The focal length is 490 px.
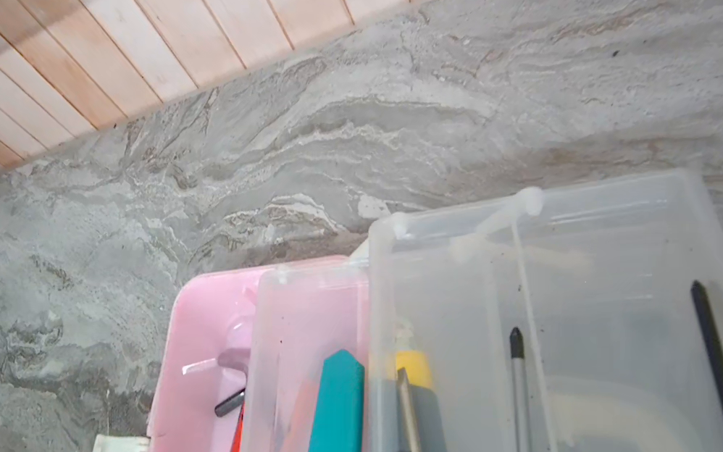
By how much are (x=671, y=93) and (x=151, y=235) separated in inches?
17.94

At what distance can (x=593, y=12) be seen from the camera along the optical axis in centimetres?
44.1

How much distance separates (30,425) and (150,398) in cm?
15.9

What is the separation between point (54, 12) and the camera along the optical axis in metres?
0.53

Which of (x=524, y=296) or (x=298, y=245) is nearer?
(x=524, y=296)

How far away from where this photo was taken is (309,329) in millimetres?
300

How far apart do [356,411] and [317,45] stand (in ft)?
1.32

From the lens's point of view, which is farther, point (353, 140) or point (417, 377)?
point (353, 140)

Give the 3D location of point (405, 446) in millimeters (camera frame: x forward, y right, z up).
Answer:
(215, 15, -85)

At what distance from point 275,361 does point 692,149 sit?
0.946 ft

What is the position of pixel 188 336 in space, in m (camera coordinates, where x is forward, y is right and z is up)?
(0.356, -0.133, -0.080)

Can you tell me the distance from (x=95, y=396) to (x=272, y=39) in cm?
42.7

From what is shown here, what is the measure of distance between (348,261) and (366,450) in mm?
94

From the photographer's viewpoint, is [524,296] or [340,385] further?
[340,385]

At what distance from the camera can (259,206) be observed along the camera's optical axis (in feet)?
1.54

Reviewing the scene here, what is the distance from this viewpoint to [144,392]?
1.350ft

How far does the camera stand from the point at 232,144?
0.53 m

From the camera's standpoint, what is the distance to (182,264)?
468 millimetres

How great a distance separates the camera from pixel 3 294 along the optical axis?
55.2 centimetres

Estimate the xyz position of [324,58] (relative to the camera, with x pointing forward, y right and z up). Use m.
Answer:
(0.535, -0.044, 0.173)

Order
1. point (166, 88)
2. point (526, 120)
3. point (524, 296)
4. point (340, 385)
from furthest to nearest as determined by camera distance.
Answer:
point (166, 88) → point (526, 120) → point (340, 385) → point (524, 296)

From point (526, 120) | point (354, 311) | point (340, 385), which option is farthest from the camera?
point (526, 120)

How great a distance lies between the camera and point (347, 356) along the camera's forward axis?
277mm
